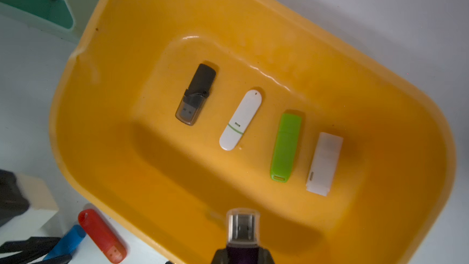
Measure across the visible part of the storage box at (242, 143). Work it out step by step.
Actual size ≈ 24.4 cm
Opposite edges: (79, 43), (415, 249)
Size in pixels = √((415 − 79)² + (249 − 43)²) = 394 px
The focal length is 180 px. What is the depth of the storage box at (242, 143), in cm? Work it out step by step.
Depth = focal length × actual size / size in pixels = 180 × 24.4 / 394 = 11.1 cm
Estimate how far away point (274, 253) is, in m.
0.178
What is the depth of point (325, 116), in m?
0.169
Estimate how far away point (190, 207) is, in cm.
17.3
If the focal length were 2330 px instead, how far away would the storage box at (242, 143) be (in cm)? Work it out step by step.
Depth = focal length × actual size / size in pixels = 2330 × 24.4 / 394 = 144.3 cm
